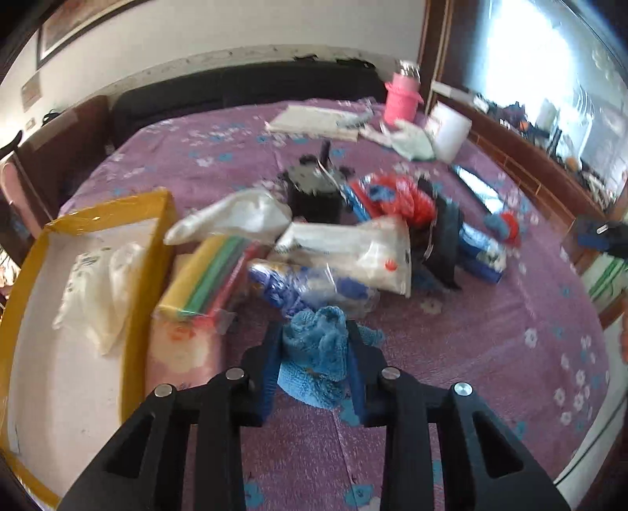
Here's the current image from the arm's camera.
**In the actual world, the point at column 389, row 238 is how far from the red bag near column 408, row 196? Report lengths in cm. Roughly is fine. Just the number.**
4

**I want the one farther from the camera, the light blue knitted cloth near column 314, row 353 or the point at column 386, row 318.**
point at column 386, row 318

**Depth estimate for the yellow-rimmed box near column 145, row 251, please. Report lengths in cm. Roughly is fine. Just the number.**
16

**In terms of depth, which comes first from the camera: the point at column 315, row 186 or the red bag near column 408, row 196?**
red bag near column 408, row 196

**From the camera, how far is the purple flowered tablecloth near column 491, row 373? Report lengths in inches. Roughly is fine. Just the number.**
6

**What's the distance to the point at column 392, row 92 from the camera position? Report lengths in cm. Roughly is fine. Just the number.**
45

